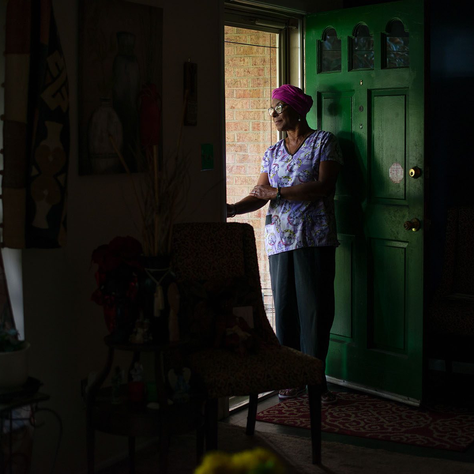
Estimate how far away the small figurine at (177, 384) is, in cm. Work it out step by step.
Edge pixels: (180, 368), (180, 401)
Actual size ≈ 12.5 cm
Size in the image = 401 - 368 = 33 px
Focal length ≈ 760 px
Distance = focal length × actual size / size in the image = 760 × 12.5 / 33 = 287.9 cm
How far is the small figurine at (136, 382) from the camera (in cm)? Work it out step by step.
Edge pixels: (136, 362), (136, 402)
Actual size ≈ 15.2 cm
Size in the image = 402 - 362 = 40 px
Distance = focal length × actual size / size in the image = 760 × 15.2 / 40 = 288.8 cm
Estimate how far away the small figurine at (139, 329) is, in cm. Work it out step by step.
Edge pixels: (140, 315), (140, 343)
Actual size ≈ 10.5 cm
Size in the image = 343 - 315 = 28 px
Distance = focal length × actual size / size in the image = 760 × 10.5 / 28 = 285.0 cm
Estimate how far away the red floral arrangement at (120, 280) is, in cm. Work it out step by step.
Edge pixels: (117, 236), (116, 336)
Actual size ≈ 36.7 cm
Size in the image = √((117 - 116)² + (336 - 236)²) = 100 px
Distance = focal length × actual size / size in the image = 760 × 36.7 / 100 = 278.9 cm
